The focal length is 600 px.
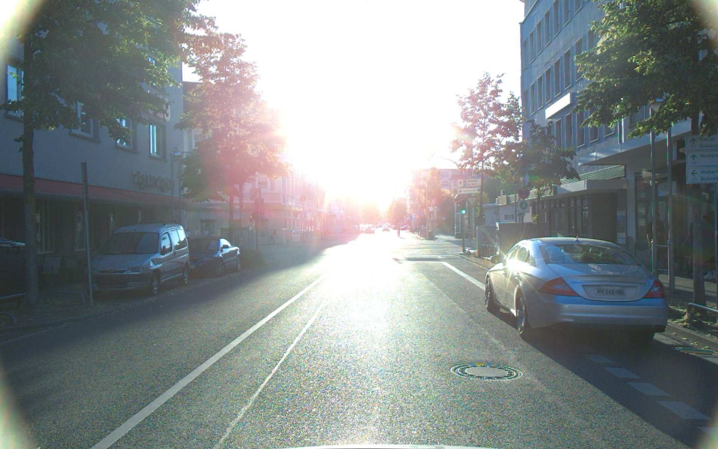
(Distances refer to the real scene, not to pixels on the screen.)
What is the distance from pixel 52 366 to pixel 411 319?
5407 mm

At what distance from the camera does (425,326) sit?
9482 millimetres

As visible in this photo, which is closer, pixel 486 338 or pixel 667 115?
pixel 486 338

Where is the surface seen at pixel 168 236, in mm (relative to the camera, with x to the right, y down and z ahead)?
(-5263, 398, 16176)

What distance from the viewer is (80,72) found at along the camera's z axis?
1059 cm

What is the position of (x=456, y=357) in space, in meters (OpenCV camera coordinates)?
(1.07, 1.53, 7.08)

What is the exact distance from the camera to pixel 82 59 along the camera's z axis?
466 inches

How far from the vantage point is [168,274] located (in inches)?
628

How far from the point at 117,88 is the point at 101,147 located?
11831mm

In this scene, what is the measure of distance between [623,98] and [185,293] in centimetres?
1102

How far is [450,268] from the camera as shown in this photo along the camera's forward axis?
22.7m

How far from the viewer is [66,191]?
681 inches

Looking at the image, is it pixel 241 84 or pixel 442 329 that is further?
pixel 241 84

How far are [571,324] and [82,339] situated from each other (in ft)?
22.3

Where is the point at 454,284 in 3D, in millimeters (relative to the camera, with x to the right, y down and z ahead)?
(2448, 1653, 16419)

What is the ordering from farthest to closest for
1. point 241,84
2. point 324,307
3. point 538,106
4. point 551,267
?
1. point 538,106
2. point 241,84
3. point 324,307
4. point 551,267

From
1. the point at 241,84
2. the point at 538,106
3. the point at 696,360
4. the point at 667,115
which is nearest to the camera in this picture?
the point at 696,360

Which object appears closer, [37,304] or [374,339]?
[374,339]

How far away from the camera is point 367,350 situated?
7.57 meters

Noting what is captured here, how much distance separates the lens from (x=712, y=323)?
975 centimetres

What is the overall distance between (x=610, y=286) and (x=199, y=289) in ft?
38.6

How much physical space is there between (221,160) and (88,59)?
14892 millimetres

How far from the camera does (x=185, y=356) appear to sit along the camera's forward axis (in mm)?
7207
